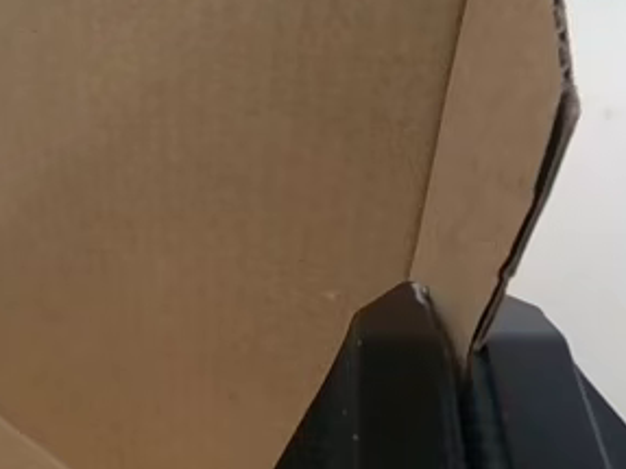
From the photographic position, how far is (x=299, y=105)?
0.121m

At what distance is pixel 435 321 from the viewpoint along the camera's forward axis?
8.3 cm

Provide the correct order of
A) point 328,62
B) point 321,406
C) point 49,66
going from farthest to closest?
1. point 49,66
2. point 328,62
3. point 321,406

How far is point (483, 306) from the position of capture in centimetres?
7.6

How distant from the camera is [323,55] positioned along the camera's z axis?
0.115m

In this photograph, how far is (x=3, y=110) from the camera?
166 millimetres

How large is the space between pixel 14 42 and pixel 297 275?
0.068 metres

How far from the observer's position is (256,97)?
126 millimetres

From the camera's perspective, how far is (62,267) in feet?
0.596

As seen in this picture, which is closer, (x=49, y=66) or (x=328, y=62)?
(x=328, y=62)

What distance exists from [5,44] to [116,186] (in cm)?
3.3

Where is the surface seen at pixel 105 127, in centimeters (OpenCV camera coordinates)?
(-3.6, -1.9, 15.0)

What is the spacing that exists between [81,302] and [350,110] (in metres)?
0.091

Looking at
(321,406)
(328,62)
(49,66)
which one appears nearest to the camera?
(321,406)

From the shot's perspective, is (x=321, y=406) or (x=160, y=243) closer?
(x=321, y=406)

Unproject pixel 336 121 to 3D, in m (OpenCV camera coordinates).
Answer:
(0.003, -0.016, 0.118)

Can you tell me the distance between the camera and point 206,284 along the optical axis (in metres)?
0.154

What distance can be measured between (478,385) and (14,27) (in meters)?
0.116

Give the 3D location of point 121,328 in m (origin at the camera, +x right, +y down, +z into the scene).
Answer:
(-0.039, 0.019, 0.179)

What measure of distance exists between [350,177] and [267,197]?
0.018 meters

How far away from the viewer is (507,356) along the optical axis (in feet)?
0.240
